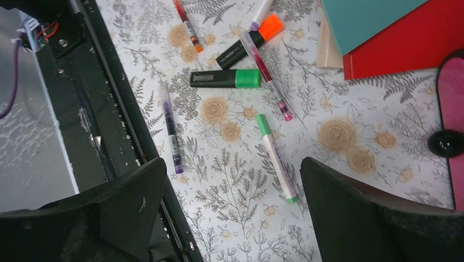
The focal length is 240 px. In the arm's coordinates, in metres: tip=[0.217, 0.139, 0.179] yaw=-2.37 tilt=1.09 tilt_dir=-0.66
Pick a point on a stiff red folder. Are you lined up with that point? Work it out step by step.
Stiff red folder: pixel (411, 46)
Going straight down, the gripper lands at: (269, 171)
Error right in the image ≈ 0.171 m
Error up in the image ≈ 0.137 m
Image right, in the arm's axes = (cos(yaw), sin(yaw)) = (cos(-2.37), sin(-2.37)) = (-0.717, -0.697)
Image up, in the arm's axes = (-sin(yaw), cos(yaw)) = (0.697, -0.717)
Move = error right · image right + error up · image up = 0.171 · (-0.717, -0.697) + 0.137 · (0.697, -0.717) = (-0.027, -0.217) m
Target = tip + move = (0.217, 0.139) + (-0.027, -0.217) = (0.190, -0.078) m
Length of the move = √((-0.027)² + (-0.217)²) = 0.219 m
Lined up (within 0.02 m)? 0.219 ≥ 0.02, so no
